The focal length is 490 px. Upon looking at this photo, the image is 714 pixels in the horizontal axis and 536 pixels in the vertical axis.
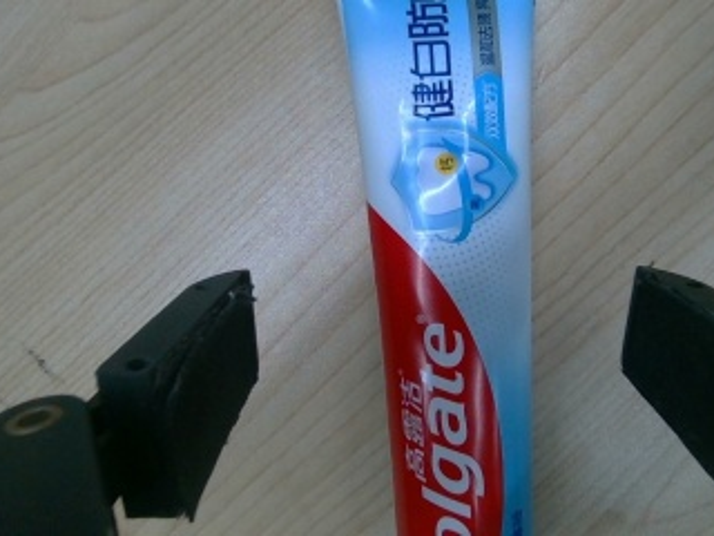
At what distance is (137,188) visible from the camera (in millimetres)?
159

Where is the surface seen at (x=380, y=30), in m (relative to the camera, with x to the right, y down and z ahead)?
(0.006, -0.061, 0.123)

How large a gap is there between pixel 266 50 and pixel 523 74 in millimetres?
76

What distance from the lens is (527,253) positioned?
0.126 metres

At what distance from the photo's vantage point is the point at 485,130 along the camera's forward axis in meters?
0.120

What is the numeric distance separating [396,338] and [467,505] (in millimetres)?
45

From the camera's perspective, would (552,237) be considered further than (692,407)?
Yes

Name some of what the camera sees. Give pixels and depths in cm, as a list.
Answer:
- toothpaste tube [451,278]: 11.8 cm

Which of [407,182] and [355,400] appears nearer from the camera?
[407,182]

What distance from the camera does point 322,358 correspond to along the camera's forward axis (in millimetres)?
155

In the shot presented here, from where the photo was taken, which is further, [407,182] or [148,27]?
[148,27]

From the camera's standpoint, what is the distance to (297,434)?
0.522 feet

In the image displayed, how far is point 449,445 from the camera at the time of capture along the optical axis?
118mm

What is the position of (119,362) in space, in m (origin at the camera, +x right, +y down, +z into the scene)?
(-0.032, 0.013, 0.067)

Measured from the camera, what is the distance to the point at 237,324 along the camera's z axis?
0.296 feet

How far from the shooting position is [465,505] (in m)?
0.117
